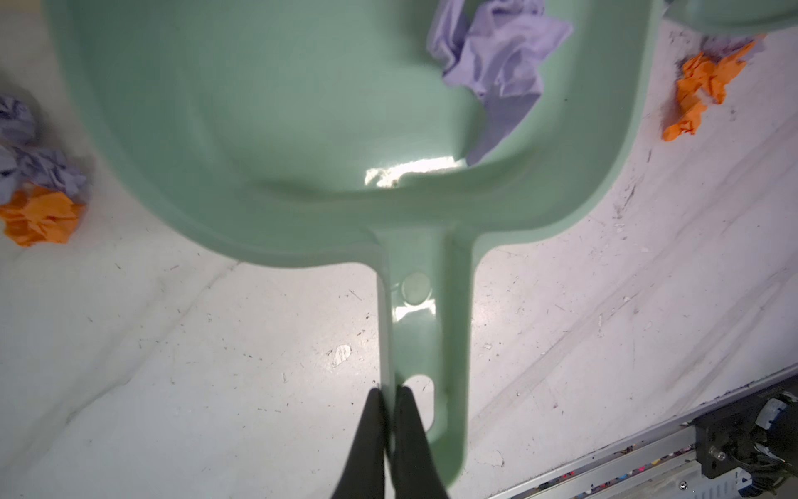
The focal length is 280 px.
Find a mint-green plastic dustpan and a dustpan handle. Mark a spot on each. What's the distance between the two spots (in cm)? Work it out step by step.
Mint-green plastic dustpan: at (272, 118), depth ~ 7.9 cm
Dustpan handle: at (425, 272), depth ~ 8.2 cm
Gap across the image ~ 6.0 cm
Depth gap = 8.2 - 7.9 = 0.3 cm
Total distance = sqrt(gap across the image**2 + depth gap**2) = sqrt(6.0**2 + 0.3**2) = 6.0 cm
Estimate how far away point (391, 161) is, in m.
0.092
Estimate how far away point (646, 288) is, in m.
0.273
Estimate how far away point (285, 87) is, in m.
0.077
